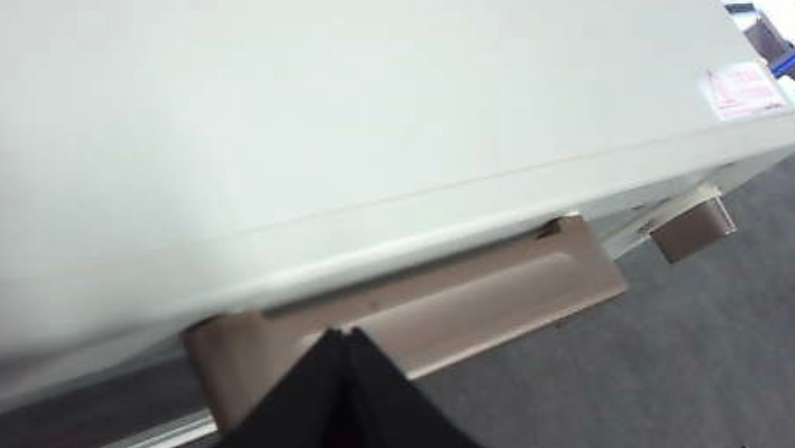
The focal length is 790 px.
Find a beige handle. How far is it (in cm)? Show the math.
Position in the image: (436, 306)
Endpoints: (393, 274), (422, 374)
Size in pixels = sqrt((422 - 393)^2 + (374 - 274)^2) = 104 px
Real size: about 2.5 cm
Distance from the camera = focal length * real size / size in pixels = 790 * 2.5 / 104 = 19.0 cm
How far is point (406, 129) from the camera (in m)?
0.208
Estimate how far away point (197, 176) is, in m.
0.169
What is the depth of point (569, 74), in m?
0.257
